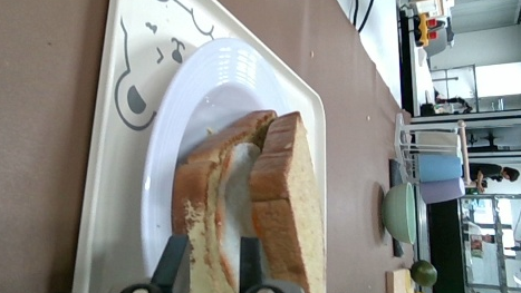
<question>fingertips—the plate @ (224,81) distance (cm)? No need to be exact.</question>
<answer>The plate @ (224,81) lies roughly 15 cm from the fingertips.</answer>
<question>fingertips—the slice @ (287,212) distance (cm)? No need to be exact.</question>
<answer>The slice @ (287,212) lies roughly 6 cm from the fingertips.</answer>
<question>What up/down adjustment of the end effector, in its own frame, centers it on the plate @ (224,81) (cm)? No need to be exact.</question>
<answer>The up/down offset of the plate @ (224,81) from the tool axis, in the tool frame, is 7 cm up.</answer>
